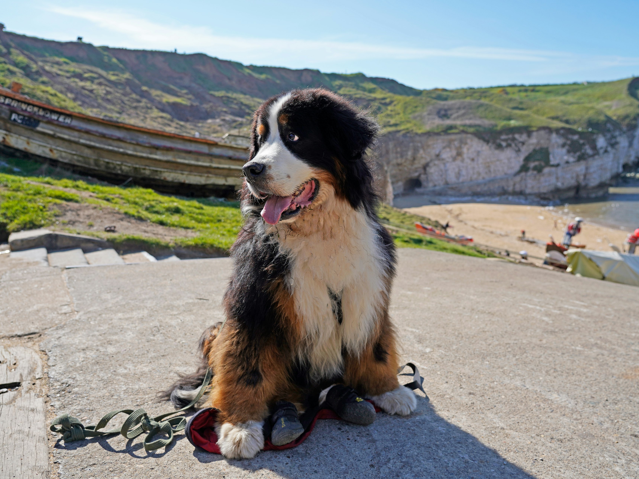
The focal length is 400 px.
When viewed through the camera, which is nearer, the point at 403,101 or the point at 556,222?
the point at 556,222

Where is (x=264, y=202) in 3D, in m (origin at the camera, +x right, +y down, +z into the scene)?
(-0.34, -0.23, 2.47)

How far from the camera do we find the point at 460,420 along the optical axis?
8.78ft

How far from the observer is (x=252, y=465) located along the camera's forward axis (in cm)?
213

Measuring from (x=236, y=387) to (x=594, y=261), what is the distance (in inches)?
465

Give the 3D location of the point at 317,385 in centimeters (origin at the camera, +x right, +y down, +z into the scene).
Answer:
(-1, 100, 273)

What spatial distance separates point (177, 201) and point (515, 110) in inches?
2599

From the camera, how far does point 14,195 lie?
814 cm

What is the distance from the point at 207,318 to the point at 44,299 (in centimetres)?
179

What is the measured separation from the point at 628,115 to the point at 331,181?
8570cm

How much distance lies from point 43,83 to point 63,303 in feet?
141

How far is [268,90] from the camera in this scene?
72399 mm

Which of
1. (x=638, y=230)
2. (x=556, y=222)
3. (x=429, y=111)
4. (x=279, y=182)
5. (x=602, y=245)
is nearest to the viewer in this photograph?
(x=279, y=182)

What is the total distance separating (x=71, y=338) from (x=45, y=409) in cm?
105

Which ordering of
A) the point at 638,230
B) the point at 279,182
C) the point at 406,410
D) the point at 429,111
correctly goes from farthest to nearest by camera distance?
1. the point at 429,111
2. the point at 638,230
3. the point at 406,410
4. the point at 279,182

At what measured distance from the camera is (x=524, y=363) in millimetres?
3690

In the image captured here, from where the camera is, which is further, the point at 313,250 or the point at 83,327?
the point at 83,327

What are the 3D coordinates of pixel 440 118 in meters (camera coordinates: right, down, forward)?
(17.44, -17.49, 57.46)

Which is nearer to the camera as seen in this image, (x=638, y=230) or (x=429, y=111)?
(x=638, y=230)

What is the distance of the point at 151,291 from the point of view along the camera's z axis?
16.1 ft

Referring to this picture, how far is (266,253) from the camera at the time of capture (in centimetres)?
240

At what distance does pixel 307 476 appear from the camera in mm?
2033

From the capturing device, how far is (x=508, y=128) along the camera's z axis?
53270 millimetres
